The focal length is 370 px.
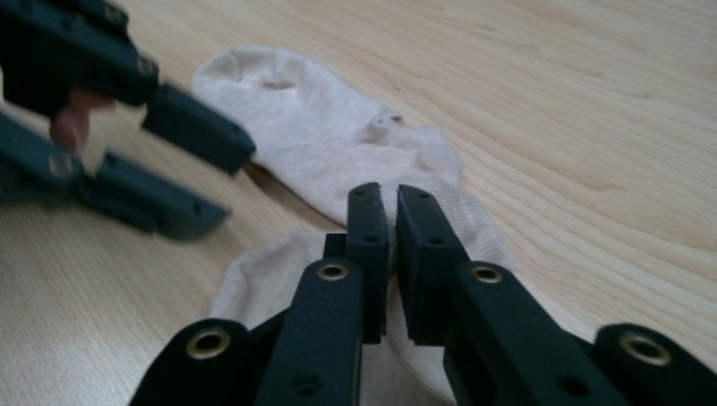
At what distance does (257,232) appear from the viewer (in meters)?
0.169

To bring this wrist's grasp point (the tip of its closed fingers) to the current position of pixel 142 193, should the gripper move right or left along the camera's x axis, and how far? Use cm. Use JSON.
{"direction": "left", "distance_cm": 7.1}

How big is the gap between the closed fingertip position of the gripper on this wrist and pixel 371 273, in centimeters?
4.0

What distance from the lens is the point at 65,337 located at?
5.43 inches

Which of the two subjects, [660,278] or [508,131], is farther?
[508,131]

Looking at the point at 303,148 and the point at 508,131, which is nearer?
the point at 303,148

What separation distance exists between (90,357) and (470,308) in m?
0.143

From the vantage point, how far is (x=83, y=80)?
12.8cm

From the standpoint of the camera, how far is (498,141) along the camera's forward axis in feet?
0.691

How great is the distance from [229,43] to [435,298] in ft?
0.851

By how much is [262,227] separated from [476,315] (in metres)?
0.128

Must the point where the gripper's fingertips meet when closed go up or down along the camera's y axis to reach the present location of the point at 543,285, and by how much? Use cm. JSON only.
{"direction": "down", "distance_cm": 2.9}

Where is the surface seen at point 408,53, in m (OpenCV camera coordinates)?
(0.036, -0.108, 0.265)

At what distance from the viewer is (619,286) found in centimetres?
15.7

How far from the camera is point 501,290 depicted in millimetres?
64

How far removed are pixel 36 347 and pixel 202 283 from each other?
0.198ft

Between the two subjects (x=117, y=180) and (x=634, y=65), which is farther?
(x=634, y=65)

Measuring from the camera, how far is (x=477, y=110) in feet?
0.744

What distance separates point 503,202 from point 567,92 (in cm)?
11.5

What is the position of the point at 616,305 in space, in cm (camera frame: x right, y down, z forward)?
(10.8, 4.3, 15.2)

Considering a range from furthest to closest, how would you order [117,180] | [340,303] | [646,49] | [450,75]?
[646,49]
[450,75]
[117,180]
[340,303]

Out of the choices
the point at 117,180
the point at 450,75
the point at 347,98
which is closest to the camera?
the point at 117,180

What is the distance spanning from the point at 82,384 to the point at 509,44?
317mm

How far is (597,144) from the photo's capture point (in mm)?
212

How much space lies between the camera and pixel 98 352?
0.135 metres

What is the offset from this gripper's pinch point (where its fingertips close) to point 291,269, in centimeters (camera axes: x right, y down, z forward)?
(-3.6, 2.1, 4.0)

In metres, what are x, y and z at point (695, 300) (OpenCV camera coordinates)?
(0.143, 0.041, 0.154)
